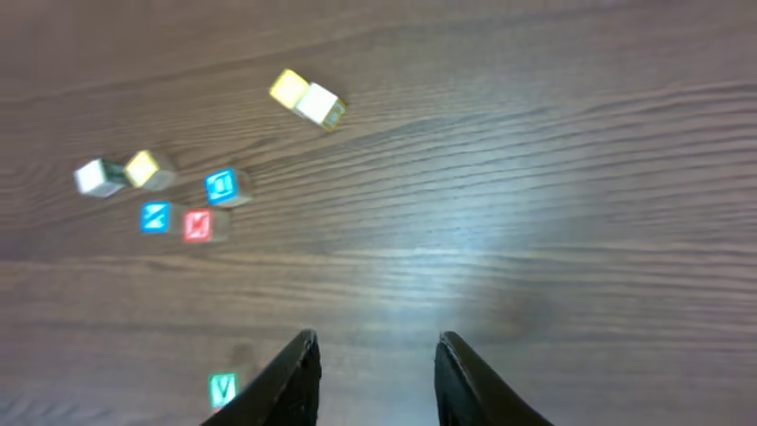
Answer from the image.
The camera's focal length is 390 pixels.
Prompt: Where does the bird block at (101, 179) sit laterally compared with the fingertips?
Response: left: 302 mm

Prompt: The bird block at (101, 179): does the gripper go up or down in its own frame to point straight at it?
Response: down

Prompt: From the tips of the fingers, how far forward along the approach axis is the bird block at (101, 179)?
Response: approximately 319 mm

